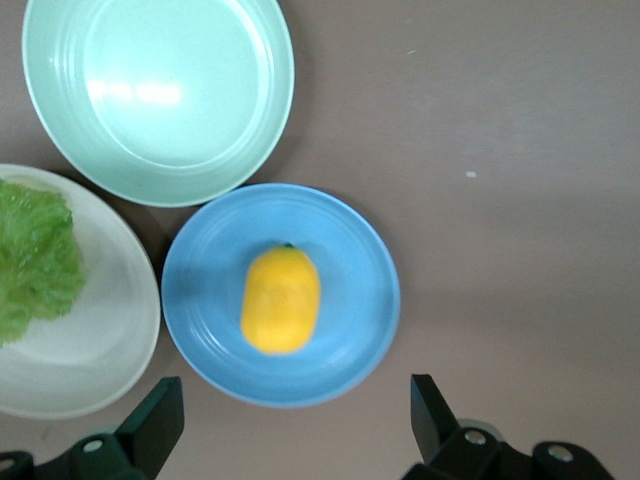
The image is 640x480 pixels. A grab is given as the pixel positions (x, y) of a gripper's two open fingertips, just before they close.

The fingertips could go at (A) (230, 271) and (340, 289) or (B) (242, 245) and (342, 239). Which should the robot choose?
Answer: A

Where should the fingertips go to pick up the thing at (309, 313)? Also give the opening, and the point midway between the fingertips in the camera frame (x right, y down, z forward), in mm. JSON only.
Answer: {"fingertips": [[235, 287], [332, 301]], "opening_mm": 78, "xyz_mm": [-31, 42, 309]}

